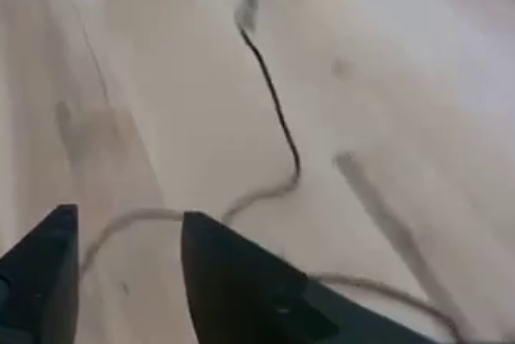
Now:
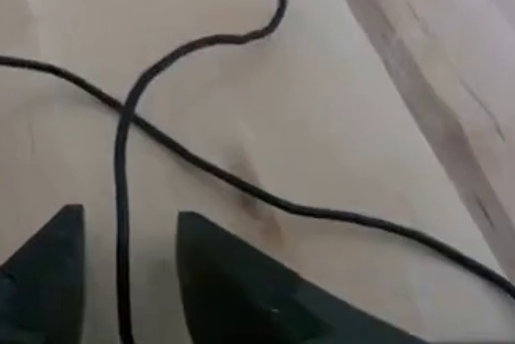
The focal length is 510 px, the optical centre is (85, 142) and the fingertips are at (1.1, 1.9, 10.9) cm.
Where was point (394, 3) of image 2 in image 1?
[363, 161]
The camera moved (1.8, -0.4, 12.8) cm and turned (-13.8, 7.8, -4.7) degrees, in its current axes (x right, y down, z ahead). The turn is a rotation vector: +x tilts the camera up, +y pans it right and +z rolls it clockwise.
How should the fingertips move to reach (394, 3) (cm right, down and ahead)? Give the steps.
Match in image 1: (363, 161)
Lens distortion: small
Without the rotation = (363, 161) rotated by (13.8, -7.8, 4.7) degrees = (284, 58)
Parallax in x = 284 − 394 = -110 px
Pixels from centre = 284 − 85 = 199 px
Depth = (focal length × move right − pixels from centre × move ahead) ÷ parallax = (510 × 1.8 − 199 × 12.8) ÷ (-110) = (918 − 2547.2) ÷ (-110) = -1629.2 ÷ (-110) = 14.8 cm
Right of the camera = (x − centre x) × depth ÷ focal length = (394 − 85) × 14.8 ÷ 510 = 9.0 cm
Down from the camera = (y − centre y) × depth ÷ focal length = (3 − 142) × 14.8 ÷ 510 = -4.0 cm
Offset = (right, down, depth) − fingertips = (9.0, -4.0, 14.8) − (1.1, 1.9, 10.9) = (7.9, -5.9, 3.9) cm
Between the fingers? no
